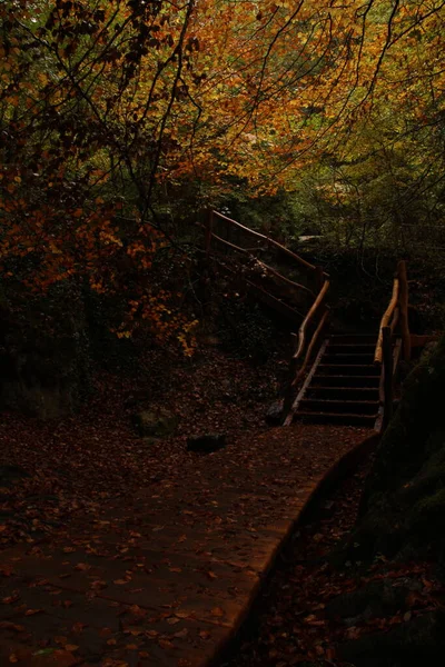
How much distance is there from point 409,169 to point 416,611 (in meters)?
9.74

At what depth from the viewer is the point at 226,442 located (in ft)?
29.4

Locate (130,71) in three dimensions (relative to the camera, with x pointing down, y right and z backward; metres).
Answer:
(-1.81, -0.63, -3.36)

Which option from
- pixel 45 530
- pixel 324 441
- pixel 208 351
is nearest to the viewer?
pixel 45 530

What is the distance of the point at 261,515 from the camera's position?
4371mm

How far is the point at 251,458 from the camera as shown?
21.1ft

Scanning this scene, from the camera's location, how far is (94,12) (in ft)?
11.2

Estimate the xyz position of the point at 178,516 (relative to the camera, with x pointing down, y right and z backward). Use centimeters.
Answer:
(170, -41, -450)

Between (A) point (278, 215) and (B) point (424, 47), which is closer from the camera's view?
(B) point (424, 47)

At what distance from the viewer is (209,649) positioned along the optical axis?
2381 mm

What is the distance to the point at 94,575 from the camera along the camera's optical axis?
3244mm

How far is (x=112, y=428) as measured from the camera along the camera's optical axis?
930 centimetres

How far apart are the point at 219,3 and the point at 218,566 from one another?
6708 millimetres

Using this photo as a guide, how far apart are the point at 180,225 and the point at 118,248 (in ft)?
19.8

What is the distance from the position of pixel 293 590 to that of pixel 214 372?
26.0 ft

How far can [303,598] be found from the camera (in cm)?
338

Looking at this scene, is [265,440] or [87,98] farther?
[265,440]

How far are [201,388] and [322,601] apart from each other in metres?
7.87

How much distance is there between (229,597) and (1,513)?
8.80ft

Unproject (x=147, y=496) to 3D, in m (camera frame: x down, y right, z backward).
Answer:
(1.77, -0.81, -5.26)

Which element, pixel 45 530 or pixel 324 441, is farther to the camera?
pixel 324 441

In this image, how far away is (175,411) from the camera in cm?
1008

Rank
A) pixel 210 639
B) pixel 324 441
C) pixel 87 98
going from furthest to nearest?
1. pixel 324 441
2. pixel 87 98
3. pixel 210 639
